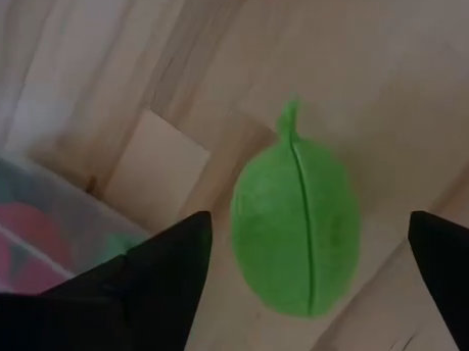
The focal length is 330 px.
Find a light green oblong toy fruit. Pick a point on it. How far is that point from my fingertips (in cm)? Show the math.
Where the fingertips would meet: at (314, 230), depth: about 11.0 cm
Light green oblong toy fruit: at (296, 236), depth: about 11.7 cm
Forward = object depth - fingertip depth = 11.7 - 11.0 = 0.7 cm
Right of the fingertips: about -0.5 cm
Down from the fingertips: about 0.3 cm
Straight-line distance = sqrt(forward^2 + right^2 + down^2) = sqrt(0.7^2 + (-0.5)^2 + 0.3^2) = 0.9 cm
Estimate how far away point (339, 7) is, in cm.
13.0
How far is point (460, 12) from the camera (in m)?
0.120
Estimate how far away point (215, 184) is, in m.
0.157
